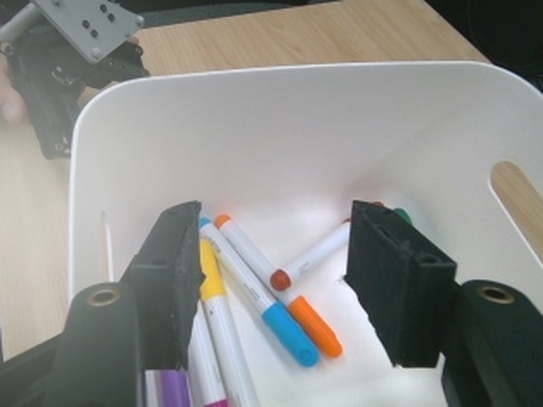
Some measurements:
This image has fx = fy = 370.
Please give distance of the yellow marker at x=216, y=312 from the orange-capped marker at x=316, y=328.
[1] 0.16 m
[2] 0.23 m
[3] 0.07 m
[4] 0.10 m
3
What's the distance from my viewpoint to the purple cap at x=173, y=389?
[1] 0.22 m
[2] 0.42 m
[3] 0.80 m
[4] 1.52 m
1
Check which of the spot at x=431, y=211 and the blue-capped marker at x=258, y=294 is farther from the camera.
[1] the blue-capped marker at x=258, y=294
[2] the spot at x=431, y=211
2
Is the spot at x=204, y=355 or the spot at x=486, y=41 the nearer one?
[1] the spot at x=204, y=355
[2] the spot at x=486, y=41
1
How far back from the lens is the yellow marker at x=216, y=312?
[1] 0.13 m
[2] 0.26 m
2
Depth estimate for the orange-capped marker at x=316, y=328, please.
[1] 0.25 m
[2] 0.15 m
1
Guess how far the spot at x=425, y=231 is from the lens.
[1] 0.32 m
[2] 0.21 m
1
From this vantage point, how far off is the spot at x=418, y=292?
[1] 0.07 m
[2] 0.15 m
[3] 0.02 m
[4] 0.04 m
1
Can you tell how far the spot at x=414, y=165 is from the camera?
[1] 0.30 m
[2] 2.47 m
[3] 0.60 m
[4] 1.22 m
1
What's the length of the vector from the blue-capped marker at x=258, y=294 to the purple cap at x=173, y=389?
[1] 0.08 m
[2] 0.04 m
1
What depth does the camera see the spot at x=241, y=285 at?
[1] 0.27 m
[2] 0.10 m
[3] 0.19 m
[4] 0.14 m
1
